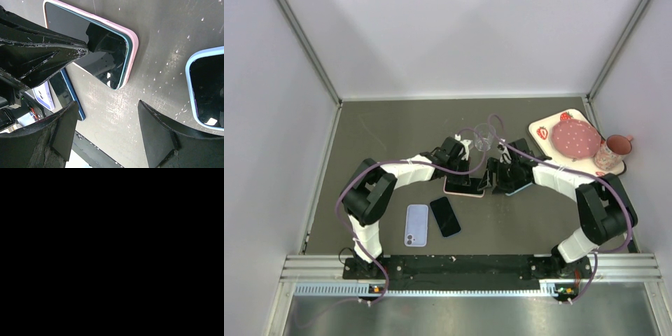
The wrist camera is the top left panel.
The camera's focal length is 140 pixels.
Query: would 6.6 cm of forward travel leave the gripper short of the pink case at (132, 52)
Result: No
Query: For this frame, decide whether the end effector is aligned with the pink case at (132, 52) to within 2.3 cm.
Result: No
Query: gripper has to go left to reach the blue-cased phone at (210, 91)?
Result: No
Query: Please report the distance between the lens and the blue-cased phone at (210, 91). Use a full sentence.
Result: The z-distance from the camera to the blue-cased phone at (210, 91) is 11.3 cm.
